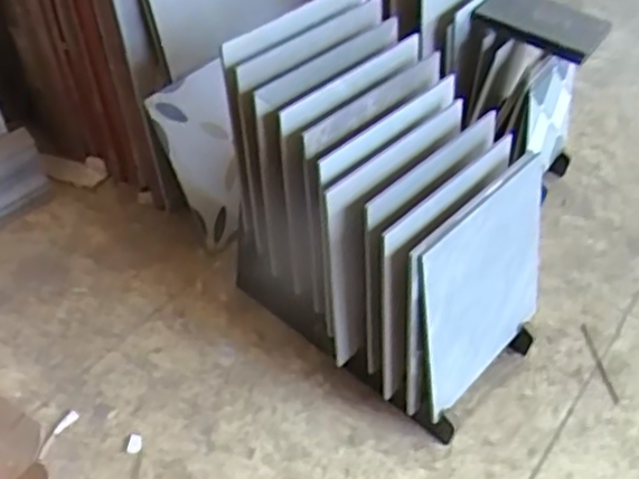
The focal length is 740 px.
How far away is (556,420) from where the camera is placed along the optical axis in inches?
56.84

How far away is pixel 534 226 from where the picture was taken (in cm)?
144.3

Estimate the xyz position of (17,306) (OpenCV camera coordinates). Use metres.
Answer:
(-0.684, 0.151, 1.656)

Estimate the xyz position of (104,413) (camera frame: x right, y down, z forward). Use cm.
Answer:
(-40.5, 32.8, 138.4)

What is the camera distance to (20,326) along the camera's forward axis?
1.616 m

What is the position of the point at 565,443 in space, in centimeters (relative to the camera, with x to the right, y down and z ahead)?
(45.9, 38.1, 139.7)

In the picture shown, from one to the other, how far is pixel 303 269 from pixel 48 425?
562 mm

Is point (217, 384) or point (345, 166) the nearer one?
point (345, 166)

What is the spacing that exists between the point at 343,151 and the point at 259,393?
0.582 metres

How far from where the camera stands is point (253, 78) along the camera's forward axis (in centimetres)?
122.8

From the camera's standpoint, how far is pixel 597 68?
217.3cm

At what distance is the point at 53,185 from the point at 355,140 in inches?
36.90

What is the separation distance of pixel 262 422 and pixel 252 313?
251 millimetres

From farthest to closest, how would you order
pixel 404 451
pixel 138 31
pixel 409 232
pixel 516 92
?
pixel 138 31
pixel 516 92
pixel 404 451
pixel 409 232

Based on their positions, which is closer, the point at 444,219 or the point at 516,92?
the point at 444,219

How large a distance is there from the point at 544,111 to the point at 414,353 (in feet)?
2.310

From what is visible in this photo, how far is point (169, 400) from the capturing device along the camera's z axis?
148.9 centimetres

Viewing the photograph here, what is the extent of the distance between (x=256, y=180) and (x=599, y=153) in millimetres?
1132

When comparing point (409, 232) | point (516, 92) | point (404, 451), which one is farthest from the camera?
point (516, 92)

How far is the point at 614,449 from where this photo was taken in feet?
4.601

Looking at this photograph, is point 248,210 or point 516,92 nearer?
point 248,210

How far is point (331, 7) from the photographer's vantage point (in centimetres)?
126.6

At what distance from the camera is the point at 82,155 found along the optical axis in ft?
6.620
